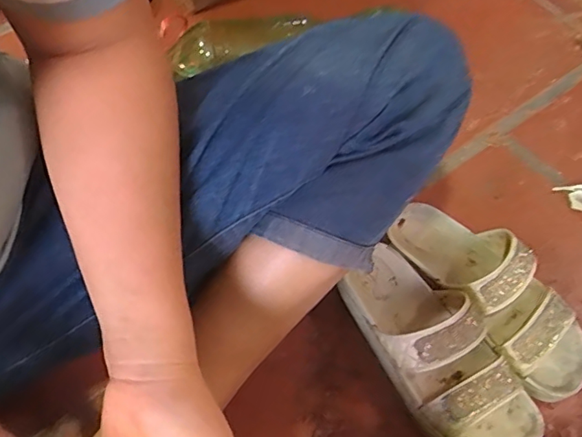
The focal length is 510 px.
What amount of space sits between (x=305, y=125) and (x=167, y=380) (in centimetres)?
17.2

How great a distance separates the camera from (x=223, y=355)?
0.355 m

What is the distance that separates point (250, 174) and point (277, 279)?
7.4 cm

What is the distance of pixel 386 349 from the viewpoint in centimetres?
46.8

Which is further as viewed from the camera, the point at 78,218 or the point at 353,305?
the point at 353,305

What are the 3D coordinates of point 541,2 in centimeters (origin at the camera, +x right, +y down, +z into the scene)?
(37.5, -32.3, 76.8)

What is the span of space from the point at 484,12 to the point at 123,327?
0.755 meters

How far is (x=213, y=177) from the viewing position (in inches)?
12.80

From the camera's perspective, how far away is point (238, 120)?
1.062 ft

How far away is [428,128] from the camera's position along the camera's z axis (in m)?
0.341

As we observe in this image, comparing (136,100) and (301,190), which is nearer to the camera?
(136,100)

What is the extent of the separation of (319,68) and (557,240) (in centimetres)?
39.0

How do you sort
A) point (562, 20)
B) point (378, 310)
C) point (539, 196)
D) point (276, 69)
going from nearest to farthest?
point (276, 69)
point (378, 310)
point (539, 196)
point (562, 20)

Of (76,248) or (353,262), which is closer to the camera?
(76,248)

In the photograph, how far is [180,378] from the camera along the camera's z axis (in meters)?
0.274

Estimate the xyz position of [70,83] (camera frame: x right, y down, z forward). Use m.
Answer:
(-0.124, -0.076, 0.282)

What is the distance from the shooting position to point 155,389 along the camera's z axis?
26.8 centimetres

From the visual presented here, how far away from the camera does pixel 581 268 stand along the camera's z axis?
55.6 centimetres

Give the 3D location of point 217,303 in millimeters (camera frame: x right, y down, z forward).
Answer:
(-51, 59, 351)

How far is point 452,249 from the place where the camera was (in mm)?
519

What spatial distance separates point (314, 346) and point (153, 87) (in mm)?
299

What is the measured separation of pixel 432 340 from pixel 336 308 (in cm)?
10.3

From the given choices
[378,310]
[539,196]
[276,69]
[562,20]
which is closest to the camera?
[276,69]
